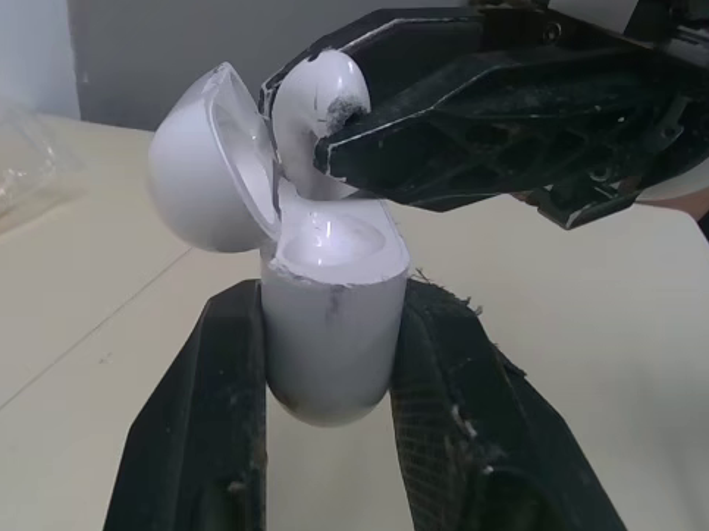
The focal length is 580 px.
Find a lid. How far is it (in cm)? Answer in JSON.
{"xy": [213, 159], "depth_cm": 7.5}
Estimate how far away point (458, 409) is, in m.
0.063
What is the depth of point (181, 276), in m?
0.403
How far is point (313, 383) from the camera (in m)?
0.079
